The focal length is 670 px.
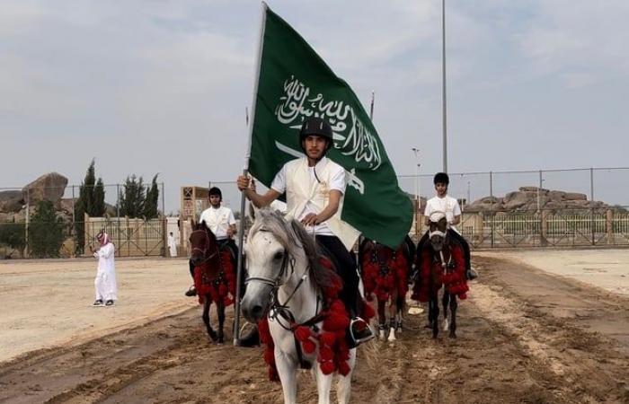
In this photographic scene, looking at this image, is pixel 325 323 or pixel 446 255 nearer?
pixel 325 323

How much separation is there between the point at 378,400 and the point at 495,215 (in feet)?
120

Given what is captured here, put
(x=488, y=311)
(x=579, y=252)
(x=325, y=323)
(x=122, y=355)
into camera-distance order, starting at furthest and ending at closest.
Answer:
1. (x=579, y=252)
2. (x=488, y=311)
3. (x=122, y=355)
4. (x=325, y=323)

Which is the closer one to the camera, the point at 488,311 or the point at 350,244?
the point at 350,244

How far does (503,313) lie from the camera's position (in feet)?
44.9

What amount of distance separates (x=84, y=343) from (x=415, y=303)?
317 inches

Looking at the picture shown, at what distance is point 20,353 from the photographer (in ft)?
33.5

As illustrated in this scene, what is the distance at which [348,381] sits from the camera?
17.3ft

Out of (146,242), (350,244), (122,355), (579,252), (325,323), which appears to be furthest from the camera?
(146,242)

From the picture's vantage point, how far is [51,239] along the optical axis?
44656 mm

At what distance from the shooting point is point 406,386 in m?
7.65

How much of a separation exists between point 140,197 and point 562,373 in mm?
54118

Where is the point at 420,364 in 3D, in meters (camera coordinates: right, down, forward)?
(1.40, 2.15, 8.95)

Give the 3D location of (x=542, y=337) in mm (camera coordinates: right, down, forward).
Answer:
(3625, 2152, 10742)

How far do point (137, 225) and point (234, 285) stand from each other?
34.0 meters

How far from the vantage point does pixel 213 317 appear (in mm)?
14234

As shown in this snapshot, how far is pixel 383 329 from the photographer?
11188mm

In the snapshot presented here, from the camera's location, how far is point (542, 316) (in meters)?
13.0

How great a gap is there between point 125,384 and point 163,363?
132cm

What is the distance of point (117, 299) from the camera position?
18.2 metres

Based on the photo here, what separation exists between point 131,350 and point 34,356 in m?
1.37

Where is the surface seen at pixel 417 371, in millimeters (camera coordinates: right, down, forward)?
(1294, 2131, 8492)

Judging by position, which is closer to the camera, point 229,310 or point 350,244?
point 350,244
